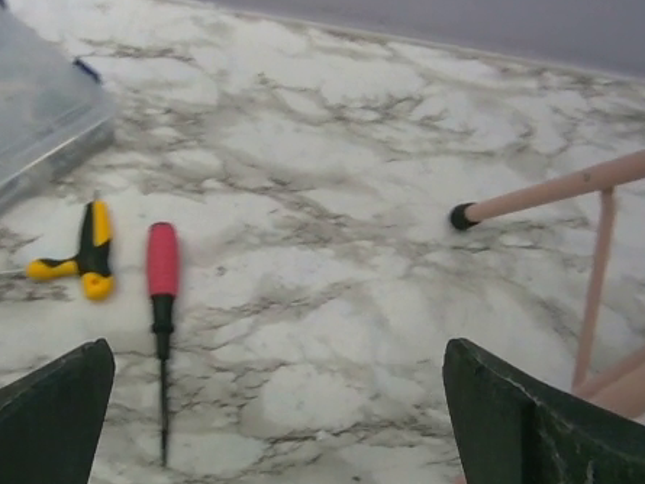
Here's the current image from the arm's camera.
What's the horizontal offset of the yellow screwdriver @ x=92, y=265 from the tool tip in this view? 13.0 centimeters left
How big is the gap between the gripper tips and the red screwdriver @ x=163, y=265? approximately 24.6 centimeters
how far is the yellow screwdriver @ x=92, y=265 in front of gripper along the direction its pointing approximately 17.1 centimeters
